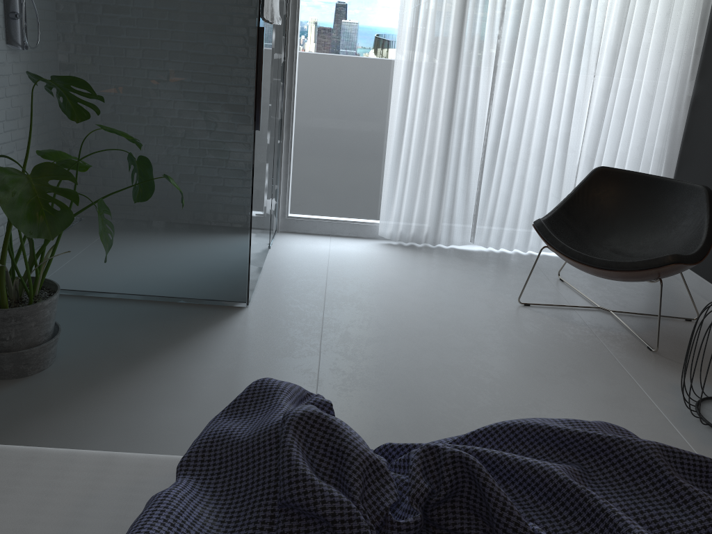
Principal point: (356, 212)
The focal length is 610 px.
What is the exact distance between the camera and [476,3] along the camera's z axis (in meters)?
3.60

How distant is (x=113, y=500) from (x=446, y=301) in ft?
7.44

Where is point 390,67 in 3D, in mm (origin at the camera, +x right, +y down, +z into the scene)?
(215, -902, 3835)

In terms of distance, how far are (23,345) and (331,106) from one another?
2.31 meters

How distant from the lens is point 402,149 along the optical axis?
151 inches

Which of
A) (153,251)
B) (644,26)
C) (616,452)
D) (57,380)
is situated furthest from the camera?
(644,26)

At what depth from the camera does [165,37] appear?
2566 mm

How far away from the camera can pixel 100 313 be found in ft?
8.88

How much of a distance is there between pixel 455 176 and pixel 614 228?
1.00 m

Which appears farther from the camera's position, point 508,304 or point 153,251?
point 508,304

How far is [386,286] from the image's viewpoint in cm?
328

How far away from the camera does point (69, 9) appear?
2533mm

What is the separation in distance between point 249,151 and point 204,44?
48 cm

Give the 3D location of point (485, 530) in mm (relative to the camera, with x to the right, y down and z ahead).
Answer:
(190, 466, 901)

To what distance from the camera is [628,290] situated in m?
3.52

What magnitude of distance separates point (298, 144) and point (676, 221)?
2221mm

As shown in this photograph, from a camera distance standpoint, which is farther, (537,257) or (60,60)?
(537,257)

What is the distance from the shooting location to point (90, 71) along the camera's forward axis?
8.53 ft

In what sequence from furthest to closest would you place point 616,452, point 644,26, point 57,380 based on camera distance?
1. point 644,26
2. point 57,380
3. point 616,452

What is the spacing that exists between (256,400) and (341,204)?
9.75 ft

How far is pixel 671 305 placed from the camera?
335cm

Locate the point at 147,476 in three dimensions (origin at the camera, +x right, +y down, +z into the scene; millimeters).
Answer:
(-384, 485, 1127)

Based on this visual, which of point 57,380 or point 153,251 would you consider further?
point 153,251
